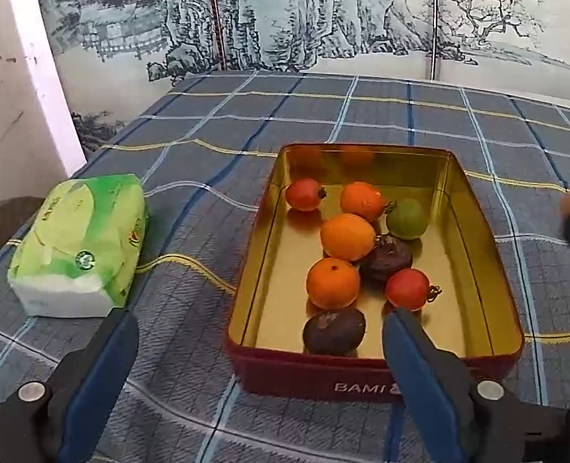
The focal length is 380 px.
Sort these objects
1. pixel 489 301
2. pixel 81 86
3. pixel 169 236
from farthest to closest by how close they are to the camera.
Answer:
pixel 81 86
pixel 169 236
pixel 489 301

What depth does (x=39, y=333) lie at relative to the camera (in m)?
0.260

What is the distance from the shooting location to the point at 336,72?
82.0 centimetres

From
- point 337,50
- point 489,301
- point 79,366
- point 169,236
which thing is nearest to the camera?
point 79,366

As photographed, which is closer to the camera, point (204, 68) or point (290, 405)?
point (290, 405)

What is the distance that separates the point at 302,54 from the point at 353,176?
1.776 feet

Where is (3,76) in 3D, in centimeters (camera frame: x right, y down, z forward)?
(-75.3, -41.0, 75.3)

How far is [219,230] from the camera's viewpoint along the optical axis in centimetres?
32.8

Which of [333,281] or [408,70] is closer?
[333,281]

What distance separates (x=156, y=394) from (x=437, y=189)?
0.321 metres

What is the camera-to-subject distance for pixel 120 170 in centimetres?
45.6

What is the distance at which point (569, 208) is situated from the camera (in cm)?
14.9

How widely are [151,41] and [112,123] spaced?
282 millimetres

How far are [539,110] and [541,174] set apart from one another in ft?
0.865

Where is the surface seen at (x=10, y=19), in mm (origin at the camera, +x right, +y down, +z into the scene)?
(-744, -574, 715)

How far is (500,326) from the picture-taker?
8.55 inches

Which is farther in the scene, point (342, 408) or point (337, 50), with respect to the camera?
point (337, 50)

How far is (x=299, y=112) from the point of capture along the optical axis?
0.560 metres

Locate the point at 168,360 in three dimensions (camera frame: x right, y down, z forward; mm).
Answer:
(-74, 84, 229)

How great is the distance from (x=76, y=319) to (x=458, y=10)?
89.0cm

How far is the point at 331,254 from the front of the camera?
28.2 centimetres

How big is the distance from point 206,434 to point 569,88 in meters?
1.010

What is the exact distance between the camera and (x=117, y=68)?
852 millimetres
